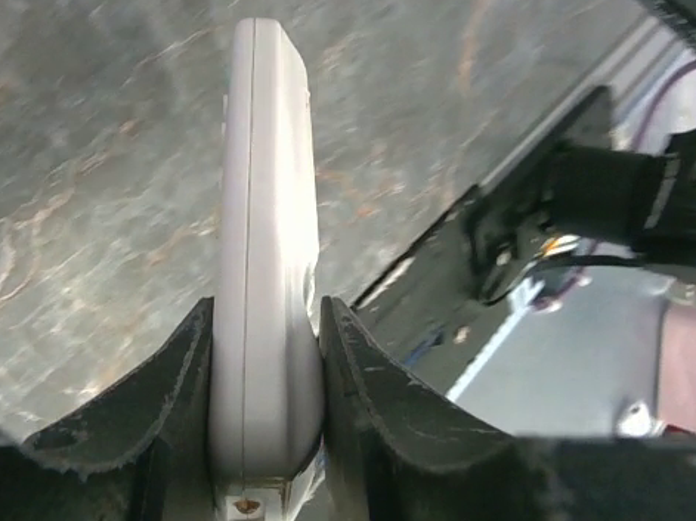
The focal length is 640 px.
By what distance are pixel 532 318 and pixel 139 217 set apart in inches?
14.05

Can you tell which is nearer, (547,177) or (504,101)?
(504,101)

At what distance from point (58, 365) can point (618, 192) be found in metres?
0.343

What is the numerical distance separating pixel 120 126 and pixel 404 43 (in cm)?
16.1

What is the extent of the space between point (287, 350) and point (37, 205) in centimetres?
12.7

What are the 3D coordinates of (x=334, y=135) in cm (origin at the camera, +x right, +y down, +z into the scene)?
(-0.7, -5.8, 29.5)

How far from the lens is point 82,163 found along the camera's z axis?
0.204 m

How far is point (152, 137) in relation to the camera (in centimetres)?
22.2

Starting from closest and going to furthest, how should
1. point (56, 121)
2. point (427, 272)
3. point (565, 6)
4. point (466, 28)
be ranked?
point (56, 121) < point (466, 28) < point (427, 272) < point (565, 6)

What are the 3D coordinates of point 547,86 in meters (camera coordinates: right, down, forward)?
(0.133, -0.118, 0.441)

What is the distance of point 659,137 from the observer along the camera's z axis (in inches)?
24.66

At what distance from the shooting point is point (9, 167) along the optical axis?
0.186 metres

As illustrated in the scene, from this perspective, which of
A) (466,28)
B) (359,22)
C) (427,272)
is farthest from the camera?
(427,272)

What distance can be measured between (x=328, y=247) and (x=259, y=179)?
0.573 ft

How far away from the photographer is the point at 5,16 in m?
0.175

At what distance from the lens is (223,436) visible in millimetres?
103

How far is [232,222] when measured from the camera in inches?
5.09

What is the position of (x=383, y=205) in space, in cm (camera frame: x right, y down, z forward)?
(1.7, -2.9, 33.5)

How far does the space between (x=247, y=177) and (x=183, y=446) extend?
0.072 m

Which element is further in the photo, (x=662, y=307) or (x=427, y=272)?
(x=662, y=307)

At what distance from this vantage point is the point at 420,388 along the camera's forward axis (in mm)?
93

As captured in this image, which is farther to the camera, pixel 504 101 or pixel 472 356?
pixel 472 356

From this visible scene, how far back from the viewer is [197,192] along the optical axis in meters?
0.244
